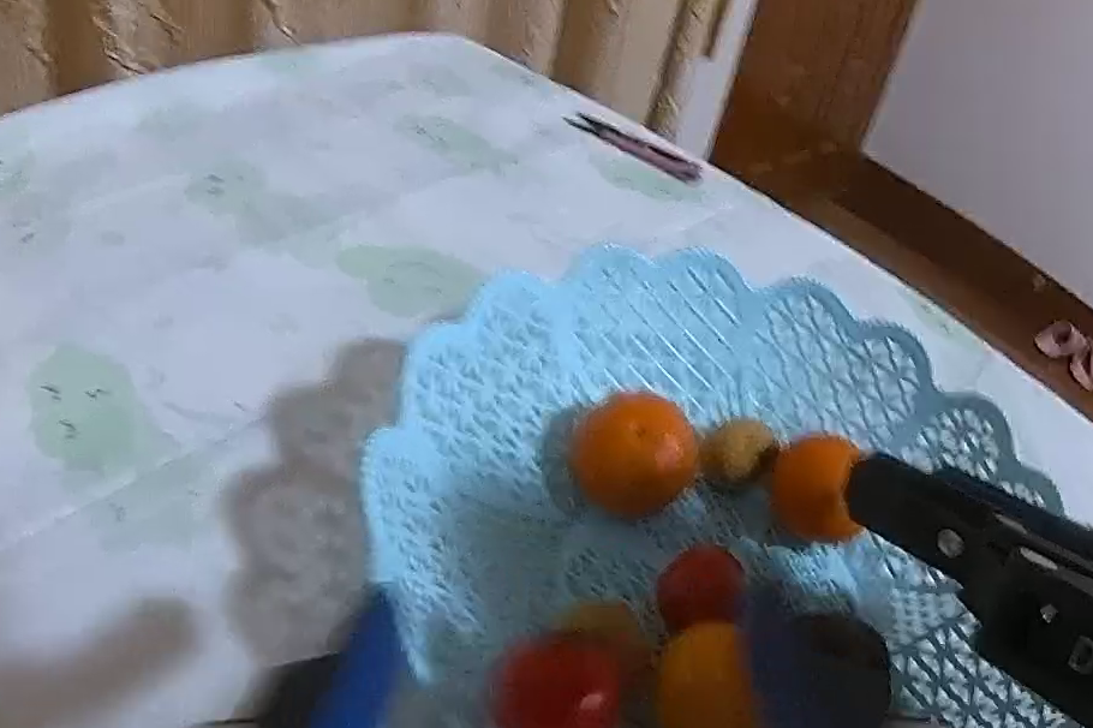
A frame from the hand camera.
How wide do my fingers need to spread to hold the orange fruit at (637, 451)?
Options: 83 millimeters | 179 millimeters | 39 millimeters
39 millimeters
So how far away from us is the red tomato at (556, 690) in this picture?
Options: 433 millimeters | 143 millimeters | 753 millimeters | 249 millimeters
143 millimeters
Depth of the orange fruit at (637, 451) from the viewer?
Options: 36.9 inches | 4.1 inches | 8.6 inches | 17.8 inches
8.6 inches
